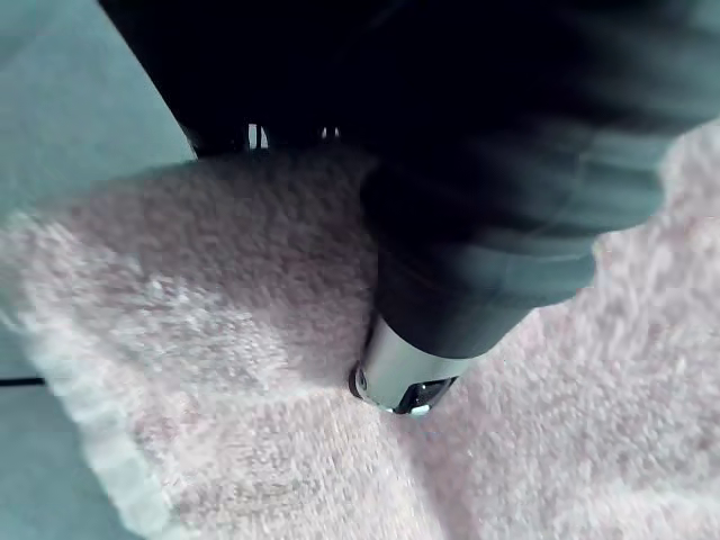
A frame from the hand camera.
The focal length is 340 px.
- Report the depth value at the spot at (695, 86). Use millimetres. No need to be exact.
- Somewhere near 68mm.
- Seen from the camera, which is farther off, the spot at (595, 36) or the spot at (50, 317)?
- The spot at (50, 317), I'd say.
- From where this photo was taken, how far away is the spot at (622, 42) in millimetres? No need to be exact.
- The depth is 69mm.
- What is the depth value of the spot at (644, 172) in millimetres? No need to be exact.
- 83mm, roughly.
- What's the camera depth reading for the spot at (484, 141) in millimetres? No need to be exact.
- Around 81mm.
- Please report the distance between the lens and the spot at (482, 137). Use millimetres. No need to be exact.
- It's about 81mm away.
